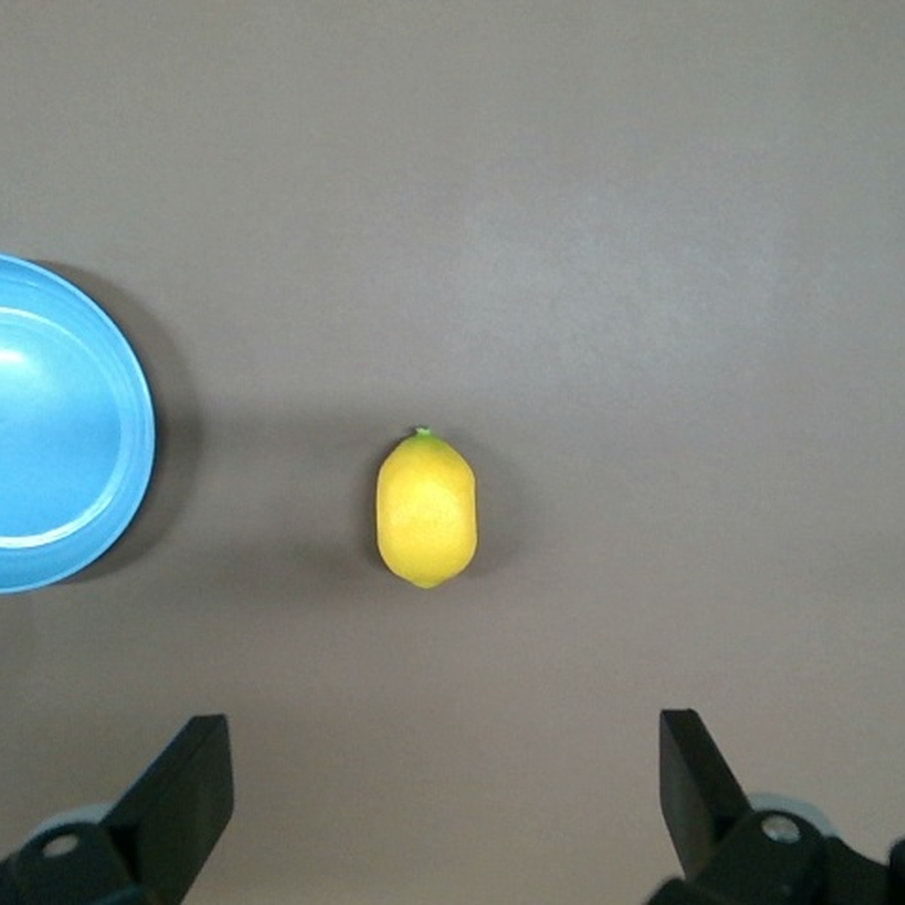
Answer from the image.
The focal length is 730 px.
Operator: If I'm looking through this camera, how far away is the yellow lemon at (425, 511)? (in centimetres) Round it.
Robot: The yellow lemon at (425, 511) sits about 40 cm away.
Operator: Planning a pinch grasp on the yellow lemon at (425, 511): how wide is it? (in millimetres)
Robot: Probably around 59 mm.
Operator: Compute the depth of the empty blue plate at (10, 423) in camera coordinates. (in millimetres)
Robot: Estimated at 431 mm.
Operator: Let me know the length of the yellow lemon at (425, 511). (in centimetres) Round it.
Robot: Probably 9 cm.
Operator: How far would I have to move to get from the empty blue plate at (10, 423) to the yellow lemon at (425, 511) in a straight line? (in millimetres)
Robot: Roughly 257 mm.
